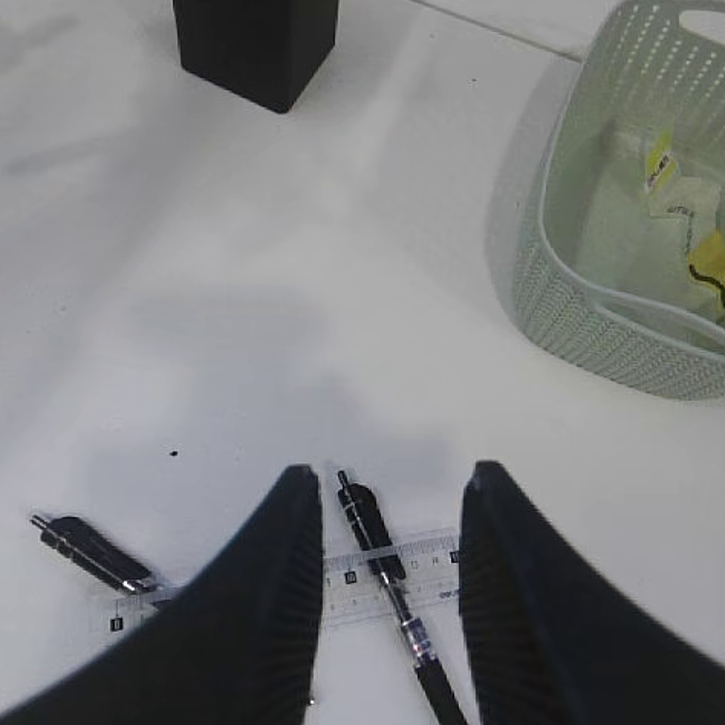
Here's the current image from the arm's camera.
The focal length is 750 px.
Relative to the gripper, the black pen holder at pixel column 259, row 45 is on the left.
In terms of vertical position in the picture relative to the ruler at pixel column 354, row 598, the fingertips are further up.
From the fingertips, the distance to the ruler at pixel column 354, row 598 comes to 24 cm.
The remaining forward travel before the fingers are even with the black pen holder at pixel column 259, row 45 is 35 cm.
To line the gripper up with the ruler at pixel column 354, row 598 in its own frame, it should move 1 cm left and 18 cm down.
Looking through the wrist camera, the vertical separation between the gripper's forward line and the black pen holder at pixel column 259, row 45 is 4 cm up.
